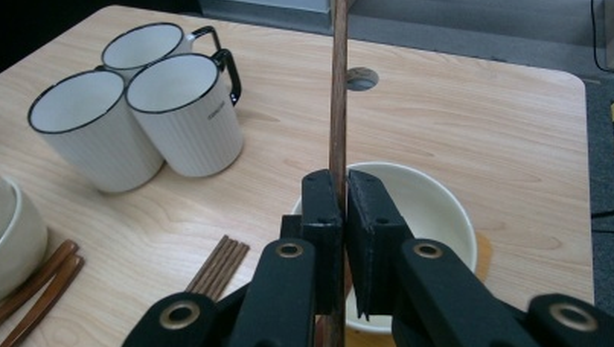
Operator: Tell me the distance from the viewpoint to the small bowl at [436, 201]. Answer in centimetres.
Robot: Roughly 24 centimetres.
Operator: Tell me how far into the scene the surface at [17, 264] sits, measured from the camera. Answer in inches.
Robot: Its depth is about 11 inches.
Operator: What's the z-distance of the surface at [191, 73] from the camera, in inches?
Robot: Approximately 13 inches.
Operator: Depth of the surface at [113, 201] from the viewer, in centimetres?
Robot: 34 centimetres, roughly.
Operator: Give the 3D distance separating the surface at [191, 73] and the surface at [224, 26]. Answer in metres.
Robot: Close to 0.26 metres.
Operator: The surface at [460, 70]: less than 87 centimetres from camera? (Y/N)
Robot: Y
